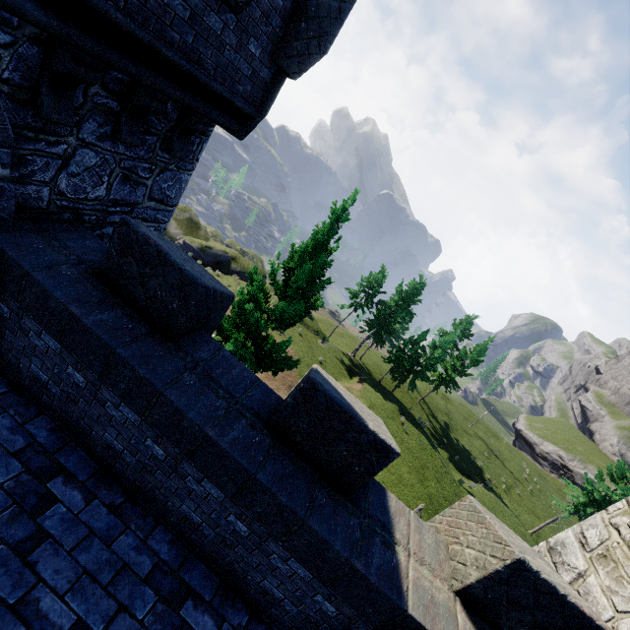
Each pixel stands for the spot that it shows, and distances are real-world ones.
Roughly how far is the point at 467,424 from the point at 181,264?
2178 inches

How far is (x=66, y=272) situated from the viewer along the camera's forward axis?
3.94 metres

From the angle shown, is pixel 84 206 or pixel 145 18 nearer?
pixel 145 18

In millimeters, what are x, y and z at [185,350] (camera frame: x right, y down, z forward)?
(-1705, 473, 4148)

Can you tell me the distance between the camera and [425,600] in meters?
3.46

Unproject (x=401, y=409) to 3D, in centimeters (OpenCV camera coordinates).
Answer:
(936, 1032, 3422)

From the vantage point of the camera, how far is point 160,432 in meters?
3.65

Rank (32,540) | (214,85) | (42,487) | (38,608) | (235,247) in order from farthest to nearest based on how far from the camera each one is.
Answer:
(235,247)
(214,85)
(42,487)
(32,540)
(38,608)

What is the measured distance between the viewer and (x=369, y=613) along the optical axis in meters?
3.40

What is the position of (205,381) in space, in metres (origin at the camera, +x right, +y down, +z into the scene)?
(-1.38, 0.83, 3.96)

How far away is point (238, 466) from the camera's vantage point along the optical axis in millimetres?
3424

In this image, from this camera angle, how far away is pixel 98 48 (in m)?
3.25

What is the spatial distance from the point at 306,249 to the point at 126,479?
816 cm

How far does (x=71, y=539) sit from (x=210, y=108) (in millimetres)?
6008

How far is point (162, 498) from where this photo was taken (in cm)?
395

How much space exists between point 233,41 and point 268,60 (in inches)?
36.3

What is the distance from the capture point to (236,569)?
12.7 feet

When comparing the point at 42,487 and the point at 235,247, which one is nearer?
the point at 42,487

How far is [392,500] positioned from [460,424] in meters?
50.0

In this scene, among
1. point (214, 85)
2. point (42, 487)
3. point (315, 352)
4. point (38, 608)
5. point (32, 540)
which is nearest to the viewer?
point (38, 608)

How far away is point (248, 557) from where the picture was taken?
3.76 metres

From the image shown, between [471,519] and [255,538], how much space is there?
293 cm

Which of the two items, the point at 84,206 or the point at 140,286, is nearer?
the point at 140,286
